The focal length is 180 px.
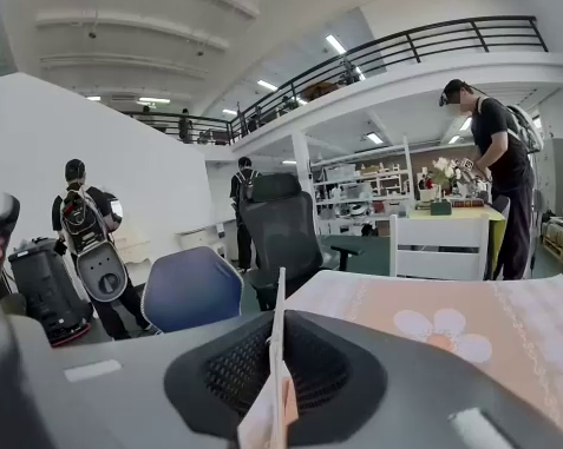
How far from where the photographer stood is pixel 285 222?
1181 mm

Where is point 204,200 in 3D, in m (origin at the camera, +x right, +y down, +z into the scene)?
(-1.364, -0.419, 3.000)

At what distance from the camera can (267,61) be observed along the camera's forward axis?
4.457m

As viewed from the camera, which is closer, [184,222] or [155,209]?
[155,209]

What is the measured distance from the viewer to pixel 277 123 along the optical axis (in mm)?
3714

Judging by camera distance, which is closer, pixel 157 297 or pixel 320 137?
pixel 157 297

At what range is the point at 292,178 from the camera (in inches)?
46.76

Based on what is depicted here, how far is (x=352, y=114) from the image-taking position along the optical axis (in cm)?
289.5

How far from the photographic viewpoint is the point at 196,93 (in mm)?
5701

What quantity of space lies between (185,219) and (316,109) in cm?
317.0

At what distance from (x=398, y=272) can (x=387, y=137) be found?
573.1cm

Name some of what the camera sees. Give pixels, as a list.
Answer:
- person (493, 163)

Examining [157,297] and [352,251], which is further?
[352,251]

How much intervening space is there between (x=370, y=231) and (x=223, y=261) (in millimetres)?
3231

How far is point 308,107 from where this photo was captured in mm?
3139

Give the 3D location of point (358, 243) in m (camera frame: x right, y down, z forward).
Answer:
(1.490, 0.369, 3.268)

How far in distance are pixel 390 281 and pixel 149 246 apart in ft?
8.786

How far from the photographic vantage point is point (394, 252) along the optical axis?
0.620 m
